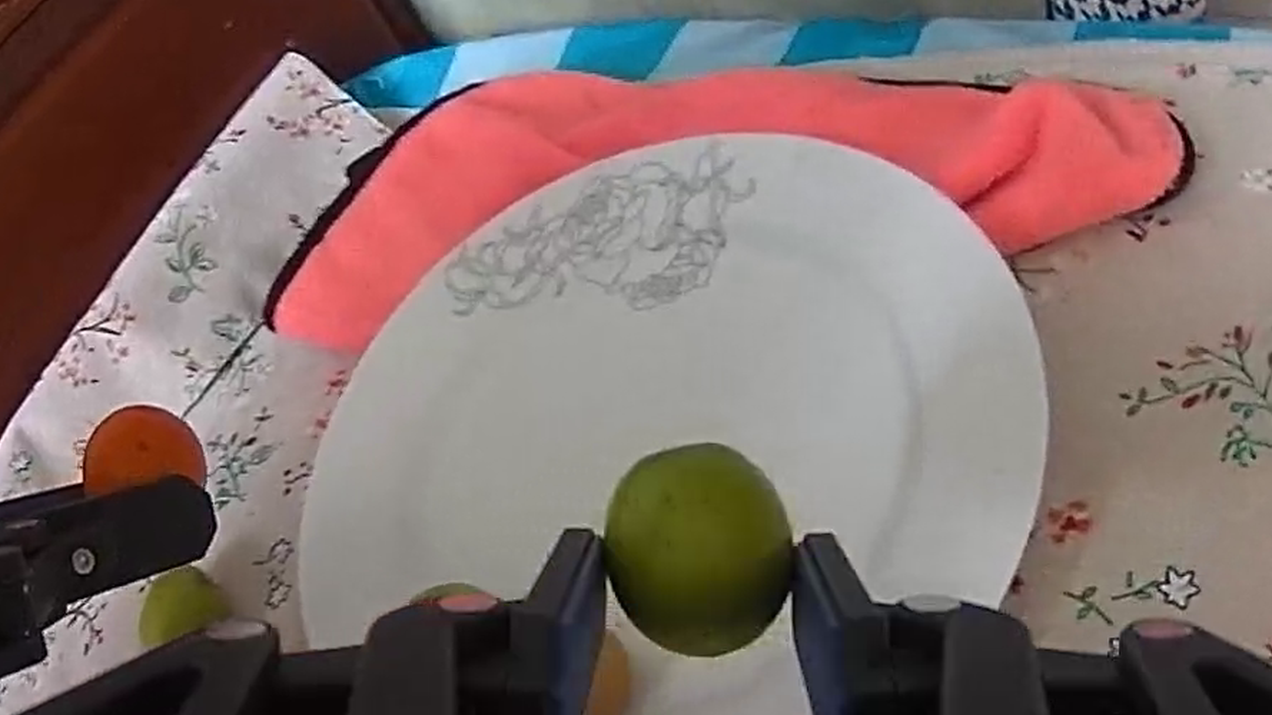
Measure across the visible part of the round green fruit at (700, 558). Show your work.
Real size ~ 2.9 cm
Edge pixels: (675, 446), (723, 655)
Size in pixels = sqrt((723 - 675)**2 + (655 - 446)**2) = 214 px
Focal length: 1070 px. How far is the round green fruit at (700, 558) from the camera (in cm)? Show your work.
Distance = focal length * real size / size in pixels = 1070 * 2.9 / 214 = 14.5 cm
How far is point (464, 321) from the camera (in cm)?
32.1
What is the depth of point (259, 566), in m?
0.311
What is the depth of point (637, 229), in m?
0.317
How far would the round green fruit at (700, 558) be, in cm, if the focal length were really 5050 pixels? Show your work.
Distance = focal length * real size / size in pixels = 5050 * 2.9 / 214 = 68.4 cm
